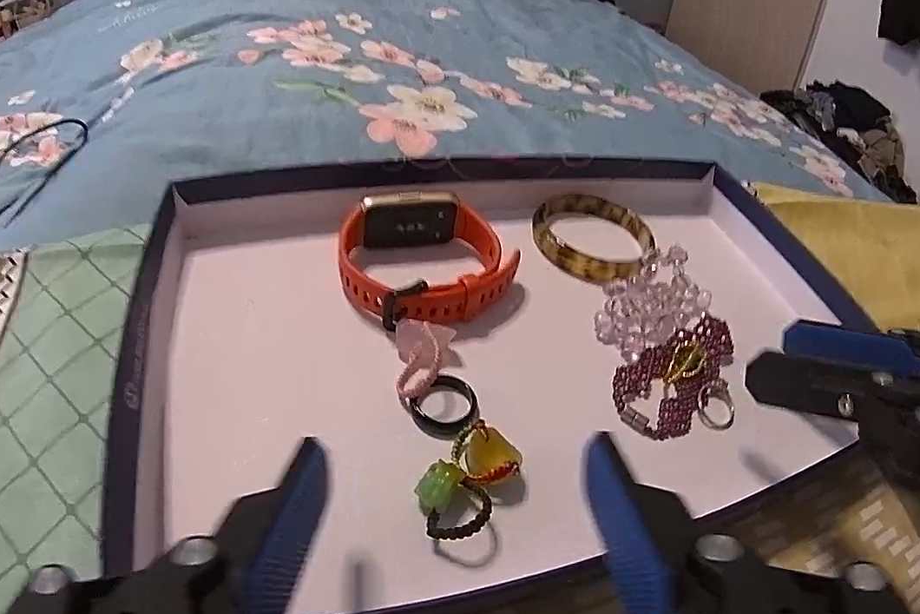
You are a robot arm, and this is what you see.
Would the green stone need a longer hook than the orange-strapped smartwatch to pull it in to the camera? Return JSON.
Answer:
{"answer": "no"}
Which way should the camera pan to bring the tray seen at (249,354) to the centre of the view, left or right? Return JSON.
Answer:
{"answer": "left"}
